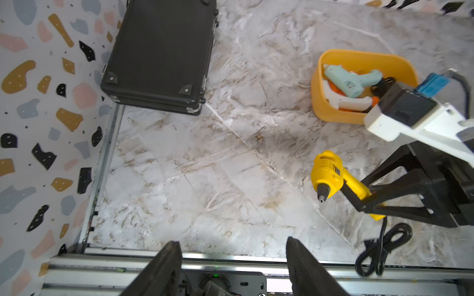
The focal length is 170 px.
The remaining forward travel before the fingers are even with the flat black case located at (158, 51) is 0.362m.
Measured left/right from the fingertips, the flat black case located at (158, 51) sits 0.166m to the left.
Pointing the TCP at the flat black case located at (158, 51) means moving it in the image up.
